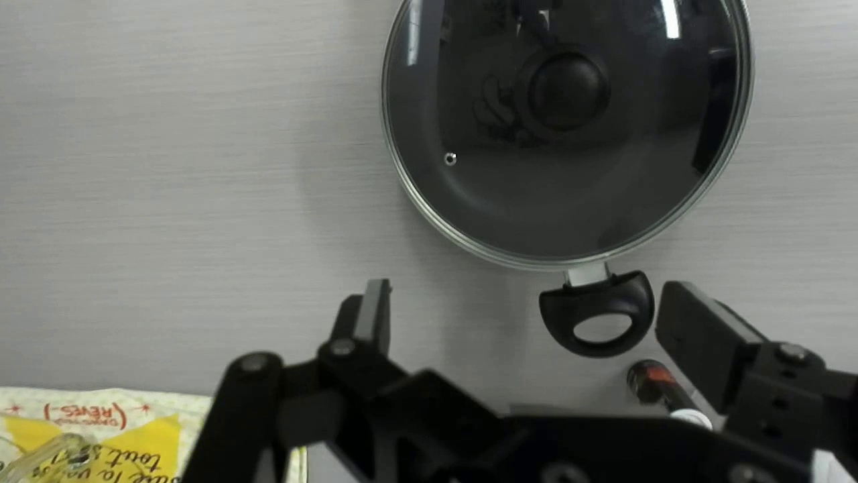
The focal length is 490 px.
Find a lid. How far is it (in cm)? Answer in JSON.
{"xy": [549, 202], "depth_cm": 43.1}
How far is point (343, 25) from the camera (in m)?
0.452
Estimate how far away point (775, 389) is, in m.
0.096
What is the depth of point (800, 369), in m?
0.111
